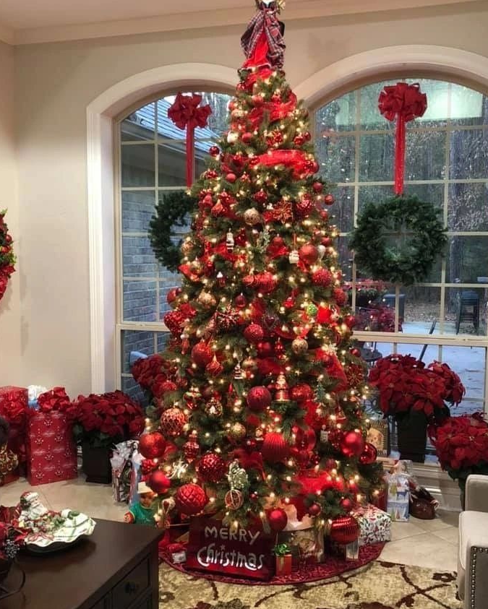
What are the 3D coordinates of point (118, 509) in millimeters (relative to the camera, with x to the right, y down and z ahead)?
(-732, 1202, 3643)

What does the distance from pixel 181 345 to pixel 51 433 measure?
1414mm

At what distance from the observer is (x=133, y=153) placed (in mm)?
4419

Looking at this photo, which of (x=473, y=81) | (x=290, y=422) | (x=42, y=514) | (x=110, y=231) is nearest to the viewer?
(x=42, y=514)

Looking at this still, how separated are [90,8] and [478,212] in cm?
270

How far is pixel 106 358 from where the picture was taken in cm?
436

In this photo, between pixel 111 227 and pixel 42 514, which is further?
pixel 111 227

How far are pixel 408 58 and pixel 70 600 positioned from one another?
3.27 meters

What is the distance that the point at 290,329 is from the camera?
2.92 meters

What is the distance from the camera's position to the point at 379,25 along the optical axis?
3.65 m

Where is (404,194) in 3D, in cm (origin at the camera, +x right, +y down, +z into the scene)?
(99, -68, 383)

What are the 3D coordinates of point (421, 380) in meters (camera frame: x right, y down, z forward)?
(1.05, 0.45, 3.66)

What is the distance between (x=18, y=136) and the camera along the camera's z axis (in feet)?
14.4

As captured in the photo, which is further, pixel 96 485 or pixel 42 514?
pixel 96 485

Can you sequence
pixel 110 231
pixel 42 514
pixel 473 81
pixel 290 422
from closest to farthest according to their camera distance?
1. pixel 42 514
2. pixel 290 422
3. pixel 473 81
4. pixel 110 231

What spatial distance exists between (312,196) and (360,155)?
1.06 meters

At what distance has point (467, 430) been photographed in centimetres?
332

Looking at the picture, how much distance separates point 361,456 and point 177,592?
43.7 inches

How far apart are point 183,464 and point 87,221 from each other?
2.00 metres

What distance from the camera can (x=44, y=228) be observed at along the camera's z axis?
14.4ft

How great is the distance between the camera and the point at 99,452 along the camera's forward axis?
4007mm

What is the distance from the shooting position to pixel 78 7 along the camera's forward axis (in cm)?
382

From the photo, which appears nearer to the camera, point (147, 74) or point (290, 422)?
point (290, 422)
